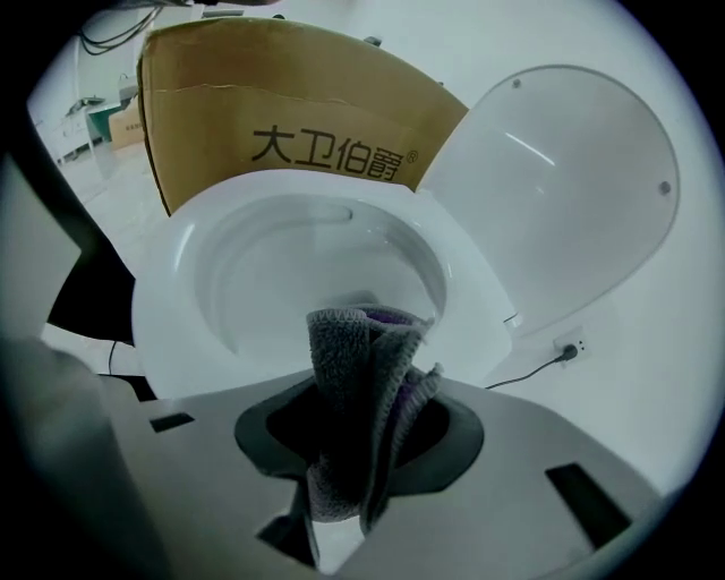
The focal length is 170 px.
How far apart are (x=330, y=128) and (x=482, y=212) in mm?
328

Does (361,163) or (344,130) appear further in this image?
(361,163)

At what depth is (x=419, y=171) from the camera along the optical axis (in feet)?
1.34

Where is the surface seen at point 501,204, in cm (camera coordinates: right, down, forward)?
(21.5, -12.7, 20.5)

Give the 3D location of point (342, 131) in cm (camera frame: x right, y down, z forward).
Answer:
(-4.1, -31.9, 27.9)

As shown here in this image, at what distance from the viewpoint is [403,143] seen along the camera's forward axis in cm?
33.0

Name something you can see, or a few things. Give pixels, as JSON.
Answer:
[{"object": "cable", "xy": [565, 352]}, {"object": "folded grey cloth", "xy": [341, 352]}, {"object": "white toilet seat", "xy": [467, 298]}]

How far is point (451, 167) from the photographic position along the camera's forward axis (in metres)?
0.26

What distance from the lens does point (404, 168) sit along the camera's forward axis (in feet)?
1.28

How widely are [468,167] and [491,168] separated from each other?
4.2 cm

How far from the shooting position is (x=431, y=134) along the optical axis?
317mm

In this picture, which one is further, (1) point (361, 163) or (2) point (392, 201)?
(1) point (361, 163)

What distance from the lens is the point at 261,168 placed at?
0.926 ft

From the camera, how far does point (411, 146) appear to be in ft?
1.12

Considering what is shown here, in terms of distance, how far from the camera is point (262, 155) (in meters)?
0.26

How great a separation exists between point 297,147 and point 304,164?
0.131 feet

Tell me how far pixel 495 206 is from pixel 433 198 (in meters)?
0.13
